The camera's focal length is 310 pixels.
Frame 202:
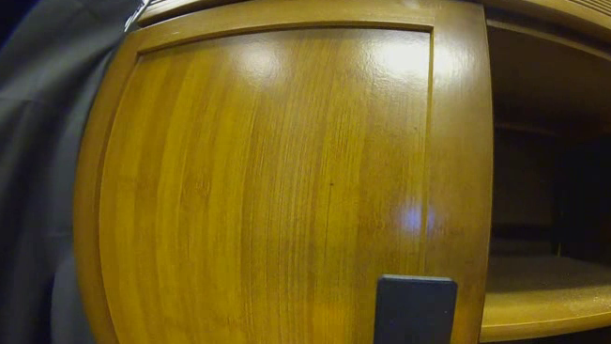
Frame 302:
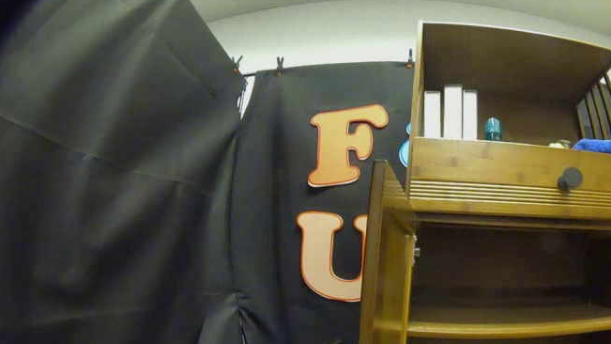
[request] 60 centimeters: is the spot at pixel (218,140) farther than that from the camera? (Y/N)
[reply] Y
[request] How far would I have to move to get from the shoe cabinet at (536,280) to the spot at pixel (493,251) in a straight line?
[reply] The Euclidean distance from the shoe cabinet at (536,280) to the spot at pixel (493,251) measures 16.3 centimeters.
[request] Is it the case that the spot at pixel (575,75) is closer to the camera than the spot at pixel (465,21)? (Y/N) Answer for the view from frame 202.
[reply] N
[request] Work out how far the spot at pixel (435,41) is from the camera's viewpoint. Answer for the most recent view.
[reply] Measured from the camera, the spot at pixel (435,41) is 72.3 centimeters away.
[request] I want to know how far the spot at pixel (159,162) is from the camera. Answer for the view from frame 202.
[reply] From where the picture was taken, the spot at pixel (159,162) is about 17.7 centimeters away.
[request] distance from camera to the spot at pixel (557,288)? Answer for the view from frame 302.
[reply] The spot at pixel (557,288) sits 53.4 centimeters from the camera.
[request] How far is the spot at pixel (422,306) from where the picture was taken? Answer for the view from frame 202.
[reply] Judging by eye, the spot at pixel (422,306) is 10.9 centimeters from the camera.
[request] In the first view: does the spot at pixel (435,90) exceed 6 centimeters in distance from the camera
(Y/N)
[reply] Y
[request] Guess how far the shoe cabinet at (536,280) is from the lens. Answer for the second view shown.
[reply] The distance from the camera to the shoe cabinet at (536,280) is 56.8 centimeters.
